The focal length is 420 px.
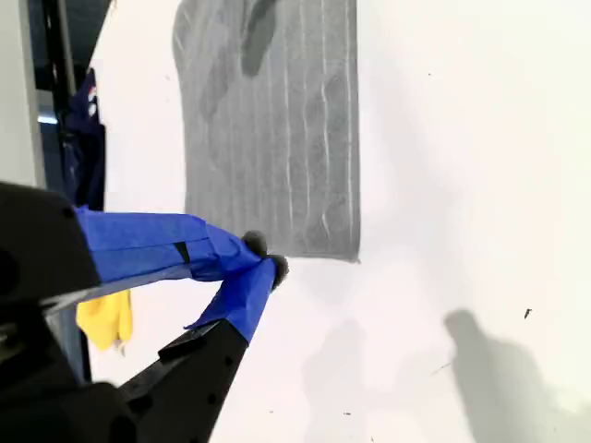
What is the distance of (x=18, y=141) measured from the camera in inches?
31.37

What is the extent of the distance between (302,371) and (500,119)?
8.85 inches

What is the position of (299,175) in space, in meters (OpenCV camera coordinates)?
(0.000, -0.034, 0.310)

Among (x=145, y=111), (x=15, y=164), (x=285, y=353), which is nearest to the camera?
(x=285, y=353)

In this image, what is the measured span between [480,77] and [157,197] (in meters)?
0.38

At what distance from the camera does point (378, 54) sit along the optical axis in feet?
0.85

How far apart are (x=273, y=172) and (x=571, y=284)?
8.31 inches

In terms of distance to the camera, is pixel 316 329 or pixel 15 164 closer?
pixel 316 329

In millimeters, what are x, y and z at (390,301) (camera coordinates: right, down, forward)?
(57, 50, 261)

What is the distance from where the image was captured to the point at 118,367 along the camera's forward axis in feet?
2.00

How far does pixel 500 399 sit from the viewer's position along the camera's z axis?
0.21m

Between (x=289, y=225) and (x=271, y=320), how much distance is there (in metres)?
0.09

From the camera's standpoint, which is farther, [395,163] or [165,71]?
[165,71]

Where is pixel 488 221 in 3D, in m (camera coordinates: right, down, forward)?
(0.099, 0.000, 0.219)

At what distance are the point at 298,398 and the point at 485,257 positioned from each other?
7.46 inches

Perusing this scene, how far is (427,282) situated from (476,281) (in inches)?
1.13

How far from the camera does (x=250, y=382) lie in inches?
14.79

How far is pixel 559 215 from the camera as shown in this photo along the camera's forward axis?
196 millimetres

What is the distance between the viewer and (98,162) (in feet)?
2.06

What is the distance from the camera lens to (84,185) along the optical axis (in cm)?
64.6

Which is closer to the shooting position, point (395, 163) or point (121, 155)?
point (395, 163)

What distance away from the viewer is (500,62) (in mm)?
213

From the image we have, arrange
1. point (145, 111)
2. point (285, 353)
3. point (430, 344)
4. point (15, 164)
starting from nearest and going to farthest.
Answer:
point (430, 344) < point (285, 353) < point (145, 111) < point (15, 164)
